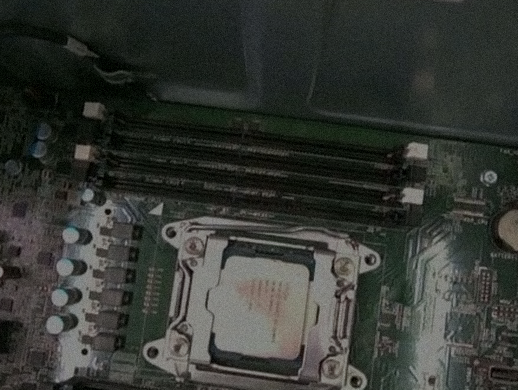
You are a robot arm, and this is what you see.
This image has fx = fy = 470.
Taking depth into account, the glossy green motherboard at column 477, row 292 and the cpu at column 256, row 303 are 10.4 centimetres apart.
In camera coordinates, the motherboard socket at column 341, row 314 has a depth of 20.8 centimetres.
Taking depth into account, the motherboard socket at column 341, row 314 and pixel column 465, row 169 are 9.3 centimetres apart.
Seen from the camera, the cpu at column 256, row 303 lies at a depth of 20.9 centimetres.
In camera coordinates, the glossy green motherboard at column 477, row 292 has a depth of 21.6 centimetres.
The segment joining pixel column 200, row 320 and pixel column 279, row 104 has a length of 10.6 centimetres.
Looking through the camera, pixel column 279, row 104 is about 22.2 centimetres away.
